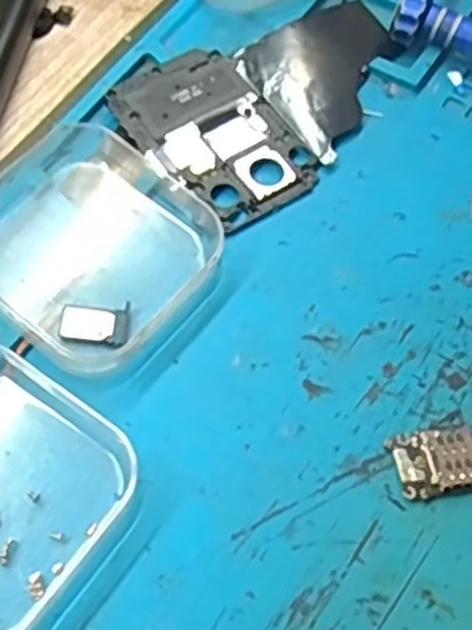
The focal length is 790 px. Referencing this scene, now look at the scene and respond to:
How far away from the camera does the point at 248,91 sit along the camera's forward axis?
0.880 ft

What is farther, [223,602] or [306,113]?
[306,113]

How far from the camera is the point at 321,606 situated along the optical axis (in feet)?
0.61

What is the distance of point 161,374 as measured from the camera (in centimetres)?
21.8

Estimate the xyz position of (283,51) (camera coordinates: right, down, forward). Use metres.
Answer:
(0.015, -0.087, 0.276)

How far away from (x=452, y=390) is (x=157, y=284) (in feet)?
0.29

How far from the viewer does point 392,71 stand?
0.913 feet

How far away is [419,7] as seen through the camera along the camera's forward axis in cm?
27.5

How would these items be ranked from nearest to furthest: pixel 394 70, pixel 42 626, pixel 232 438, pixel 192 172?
pixel 42 626 → pixel 232 438 → pixel 192 172 → pixel 394 70

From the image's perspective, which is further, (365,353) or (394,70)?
(394,70)

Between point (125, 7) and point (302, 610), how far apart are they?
0.23 metres

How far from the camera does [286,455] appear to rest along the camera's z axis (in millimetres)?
207

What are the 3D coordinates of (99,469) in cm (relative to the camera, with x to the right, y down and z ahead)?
(-3.5, 4.0, 19.9)

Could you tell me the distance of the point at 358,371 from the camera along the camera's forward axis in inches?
8.73

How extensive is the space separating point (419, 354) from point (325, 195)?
0.198 feet

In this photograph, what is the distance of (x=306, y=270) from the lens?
0.24 metres

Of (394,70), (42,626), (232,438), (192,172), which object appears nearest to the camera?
(42,626)

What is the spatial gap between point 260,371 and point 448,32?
13.9cm

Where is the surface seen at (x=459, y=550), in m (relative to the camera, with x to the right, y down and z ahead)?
(0.055, 0.059, 0.197)

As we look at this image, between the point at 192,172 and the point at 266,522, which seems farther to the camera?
the point at 192,172

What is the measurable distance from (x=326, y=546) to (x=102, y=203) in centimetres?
12.0

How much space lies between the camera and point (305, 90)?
0.27 metres

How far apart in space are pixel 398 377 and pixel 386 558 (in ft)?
0.17
